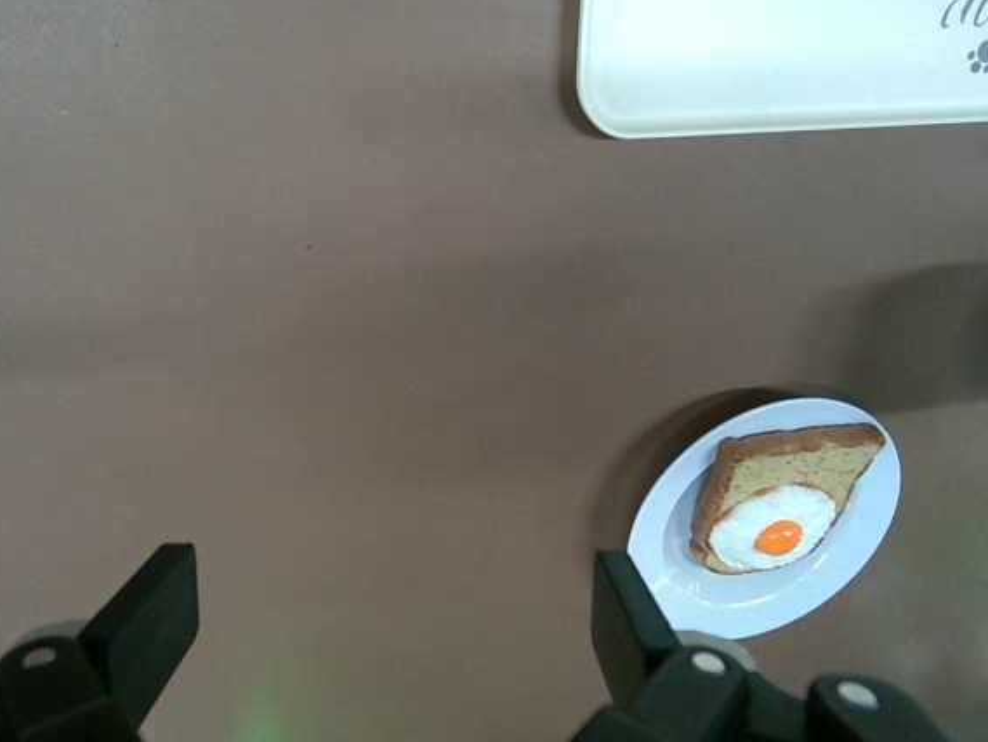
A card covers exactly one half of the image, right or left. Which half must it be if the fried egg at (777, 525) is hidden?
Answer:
right
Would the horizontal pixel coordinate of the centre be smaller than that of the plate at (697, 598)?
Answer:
yes
